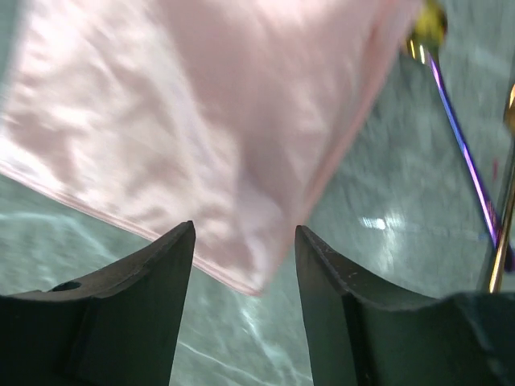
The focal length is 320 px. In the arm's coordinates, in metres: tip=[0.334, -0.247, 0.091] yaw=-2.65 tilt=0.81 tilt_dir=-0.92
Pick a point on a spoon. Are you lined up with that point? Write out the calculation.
Spoon: at (424, 42)
Going straight down, the gripper lands at: (268, 209)
Error right in the picture ≈ 0.099 m
Error up in the picture ≈ 0.111 m
Picture right, in the arm's axes = (cos(yaw), sin(yaw)) = (cos(-2.65), sin(-2.65)) = (-0.882, -0.472)
Picture up, in the arm's axes = (-sin(yaw), cos(yaw)) = (0.472, -0.882)
Move = error right × picture right + error up × picture up = 0.099 × (-0.882, -0.472) + 0.111 × (0.472, -0.882) = (-0.035, -0.145) m
New position = tip + move = (0.334, -0.247) + (-0.035, -0.145) = (0.299, -0.392) m
Distance to move = √((-0.035)² + (-0.145)²) = 0.149 m
Lined up (within 0.02 m)? 0.149 ≥ 0.02, so no
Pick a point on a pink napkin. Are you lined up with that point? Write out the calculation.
Pink napkin: at (156, 114)
Going straight down, the gripper lands at: (268, 209)
Error right in the picture ≈ -0.087 m
Error up in the picture ≈ 0.070 m
Picture right, in the arm's axes = (cos(yaw), sin(yaw)) = (cos(-2.65), sin(-2.65)) = (-0.882, -0.472)
Picture up, in the arm's axes = (-sin(yaw), cos(yaw)) = (0.472, -0.882)
Move = error right × picture right + error up × picture up = -0.087 × (-0.882, -0.472) + 0.070 × (0.472, -0.882) = (0.110, -0.021) m
New position = tip + move = (0.334, -0.247) + (0.110, -0.021) = (0.444, -0.268) m
Distance to move = √(0.110² + (-0.021)²) = 0.112 m
Lined up (within 0.02 m)? 0.112 ≥ 0.02, so no
